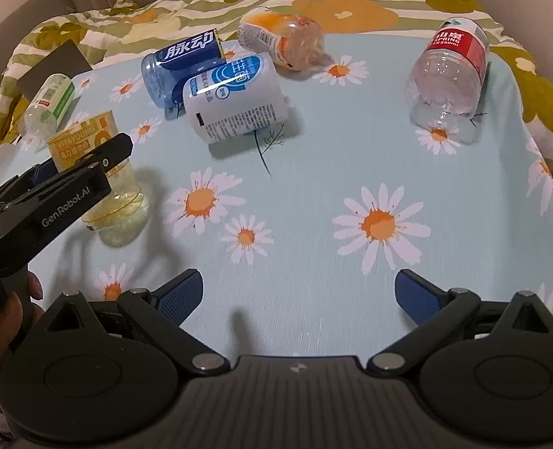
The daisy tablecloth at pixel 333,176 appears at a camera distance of 22cm.
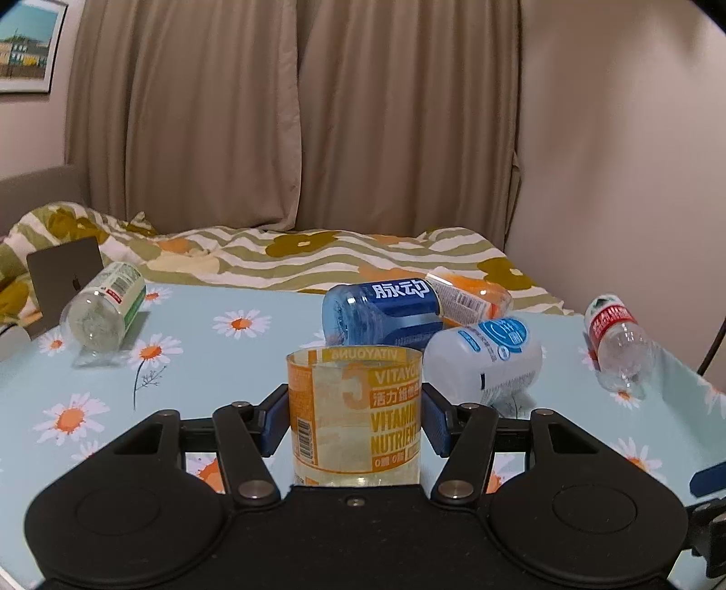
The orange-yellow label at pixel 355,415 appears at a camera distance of 12cm.
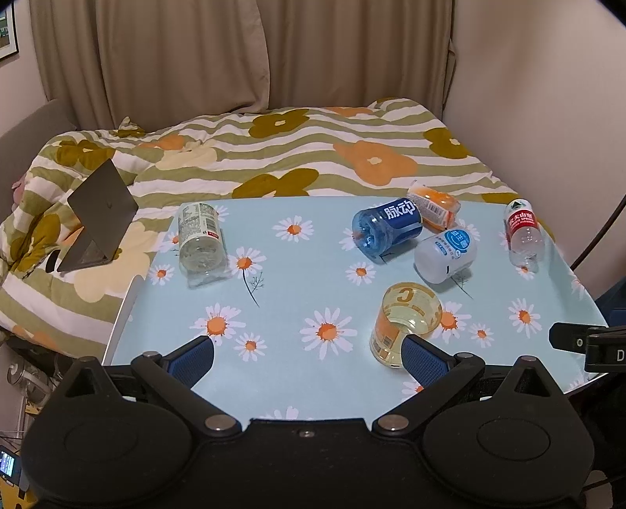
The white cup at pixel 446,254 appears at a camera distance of 34cm.
